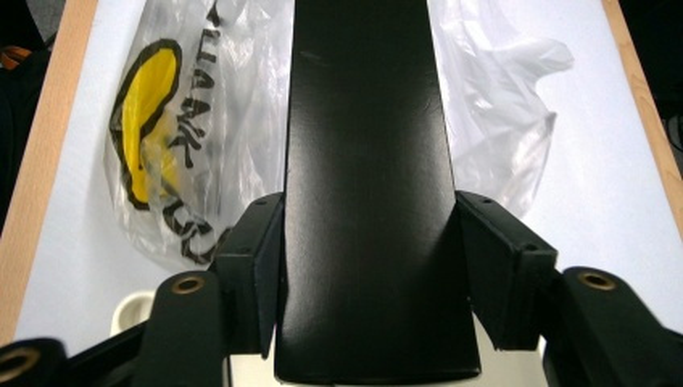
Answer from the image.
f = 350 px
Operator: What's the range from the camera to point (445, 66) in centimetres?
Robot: 28.6 centimeters
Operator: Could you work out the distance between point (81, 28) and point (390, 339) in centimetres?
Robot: 31.1 centimeters
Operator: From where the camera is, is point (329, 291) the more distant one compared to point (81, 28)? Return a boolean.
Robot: false
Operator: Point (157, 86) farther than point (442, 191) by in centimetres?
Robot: 11.1 centimeters
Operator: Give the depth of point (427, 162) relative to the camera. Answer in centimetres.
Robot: 9.7 centimeters
